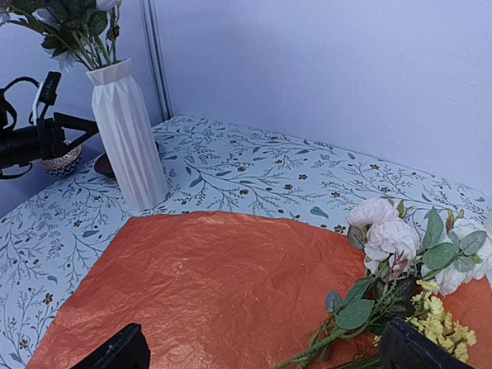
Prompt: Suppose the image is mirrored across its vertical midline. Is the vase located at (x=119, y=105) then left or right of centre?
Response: Right

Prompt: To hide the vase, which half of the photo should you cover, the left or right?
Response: Left

